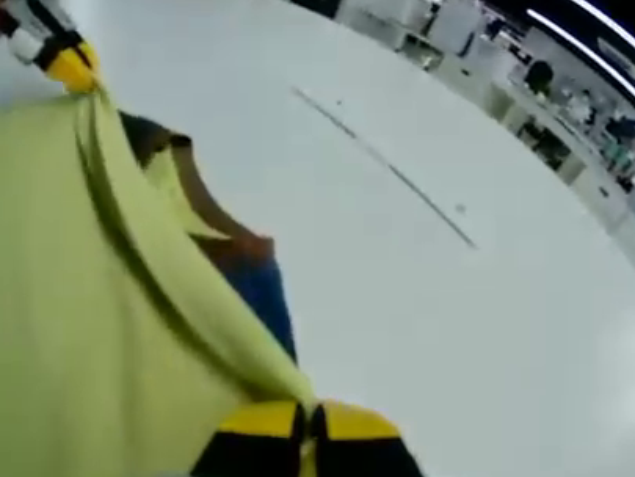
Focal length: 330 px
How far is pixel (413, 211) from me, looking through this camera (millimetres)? 290 millimetres or so.
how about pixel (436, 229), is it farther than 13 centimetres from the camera Yes
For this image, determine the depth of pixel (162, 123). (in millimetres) I'd say 258 millimetres.
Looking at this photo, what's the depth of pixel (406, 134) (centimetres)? Pixel (406, 134) sits about 41.4 centimetres away.
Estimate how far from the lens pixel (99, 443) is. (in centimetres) 8.6 centimetres, roughly.
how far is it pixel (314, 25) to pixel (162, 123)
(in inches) About 30.3 inches apart.
